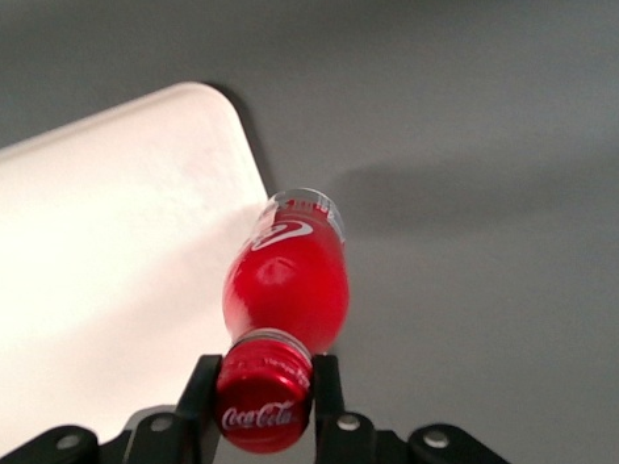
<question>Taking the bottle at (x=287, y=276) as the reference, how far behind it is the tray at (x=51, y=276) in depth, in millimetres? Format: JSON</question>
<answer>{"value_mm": 208}</answer>
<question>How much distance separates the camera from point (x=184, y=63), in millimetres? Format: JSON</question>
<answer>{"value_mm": 352}</answer>
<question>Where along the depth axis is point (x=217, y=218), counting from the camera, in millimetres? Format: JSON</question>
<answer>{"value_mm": 382}</answer>
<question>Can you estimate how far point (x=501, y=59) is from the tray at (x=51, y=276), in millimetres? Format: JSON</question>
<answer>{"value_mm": 376}</answer>
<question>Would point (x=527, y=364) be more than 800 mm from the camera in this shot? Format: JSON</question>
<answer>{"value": false}</answer>
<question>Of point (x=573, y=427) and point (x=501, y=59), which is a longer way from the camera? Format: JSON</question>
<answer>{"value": "point (x=573, y=427)"}</answer>
